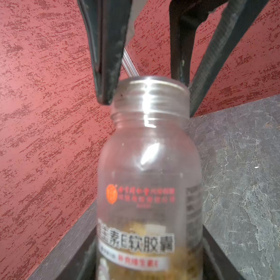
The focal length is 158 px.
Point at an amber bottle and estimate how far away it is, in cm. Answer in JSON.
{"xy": [149, 170], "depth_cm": 5.9}
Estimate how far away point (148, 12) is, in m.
0.559
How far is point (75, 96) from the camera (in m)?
0.537
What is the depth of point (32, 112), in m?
0.445
